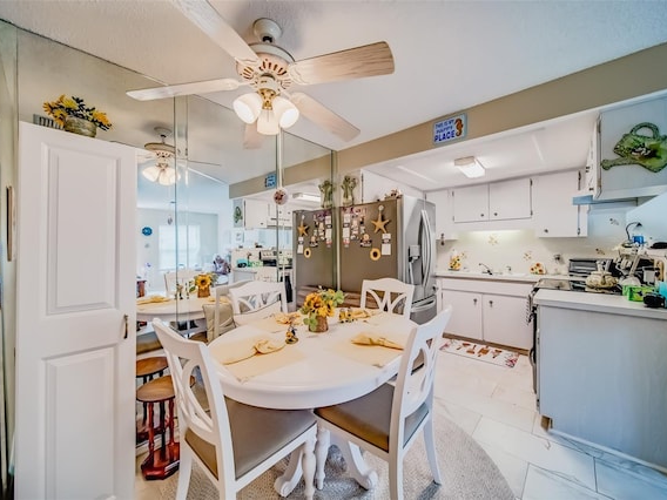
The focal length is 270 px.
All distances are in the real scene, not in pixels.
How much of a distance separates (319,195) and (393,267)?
130 centimetres

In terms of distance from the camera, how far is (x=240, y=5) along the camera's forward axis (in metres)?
1.28

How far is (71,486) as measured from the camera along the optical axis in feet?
3.99

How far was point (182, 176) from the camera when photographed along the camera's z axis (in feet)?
6.79

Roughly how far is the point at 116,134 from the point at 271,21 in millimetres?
1203

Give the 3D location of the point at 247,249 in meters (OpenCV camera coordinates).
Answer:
(-0.86, -0.01, 2.70)

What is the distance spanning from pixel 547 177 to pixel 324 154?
2.78 meters

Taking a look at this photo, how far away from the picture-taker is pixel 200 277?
2189 mm

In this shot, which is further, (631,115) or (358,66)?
(631,115)

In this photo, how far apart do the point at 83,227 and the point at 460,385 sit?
3.01m

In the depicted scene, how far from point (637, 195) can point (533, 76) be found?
41.9 inches

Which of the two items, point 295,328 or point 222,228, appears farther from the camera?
point 222,228

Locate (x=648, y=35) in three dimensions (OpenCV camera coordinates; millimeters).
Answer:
(1712, -1165, 1493)

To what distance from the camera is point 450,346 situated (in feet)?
11.6

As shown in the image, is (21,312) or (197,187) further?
(197,187)

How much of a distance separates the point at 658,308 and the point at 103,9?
3422 millimetres

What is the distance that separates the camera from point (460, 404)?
88.8 inches

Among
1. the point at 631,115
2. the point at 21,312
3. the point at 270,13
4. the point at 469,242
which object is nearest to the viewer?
the point at 21,312

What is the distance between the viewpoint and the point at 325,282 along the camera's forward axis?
10.8 feet

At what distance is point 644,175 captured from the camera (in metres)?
1.69

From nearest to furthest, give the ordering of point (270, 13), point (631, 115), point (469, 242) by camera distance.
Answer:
1. point (270, 13)
2. point (631, 115)
3. point (469, 242)

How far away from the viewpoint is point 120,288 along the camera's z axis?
1.34m

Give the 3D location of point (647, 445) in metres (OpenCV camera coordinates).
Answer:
(1.86, 1.16, 1.63)
